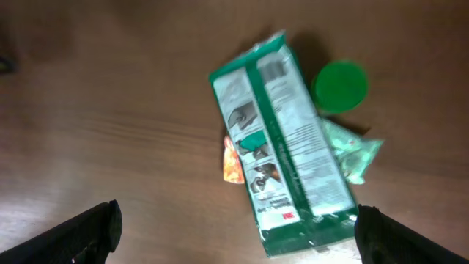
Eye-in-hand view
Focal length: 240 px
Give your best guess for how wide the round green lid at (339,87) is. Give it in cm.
6cm.
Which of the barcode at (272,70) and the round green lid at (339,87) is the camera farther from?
The barcode.
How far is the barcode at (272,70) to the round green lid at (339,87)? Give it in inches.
4in.
